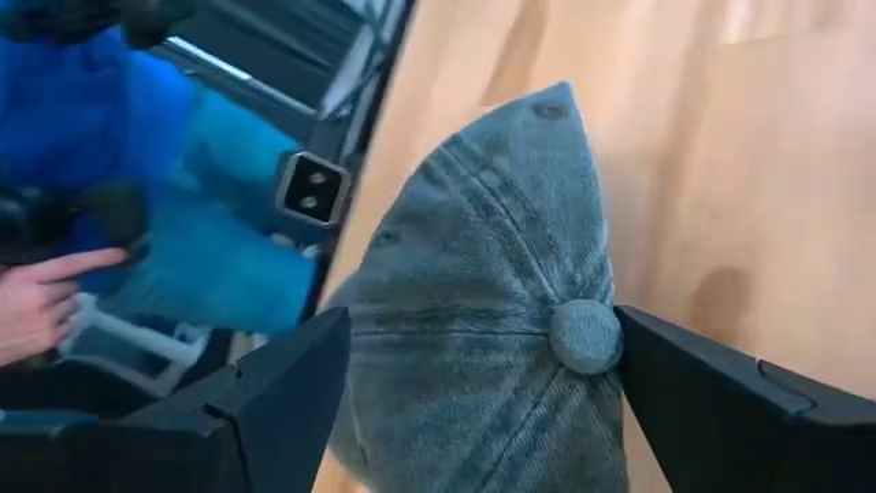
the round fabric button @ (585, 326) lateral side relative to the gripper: right
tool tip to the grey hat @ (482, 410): 21 millimetres
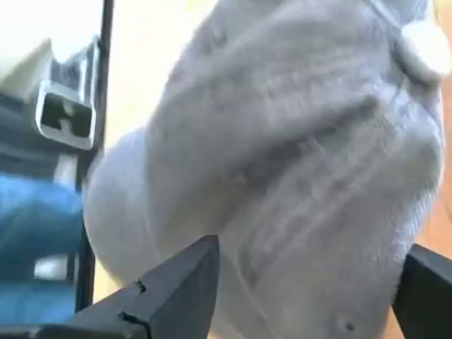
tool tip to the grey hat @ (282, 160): 29 millimetres
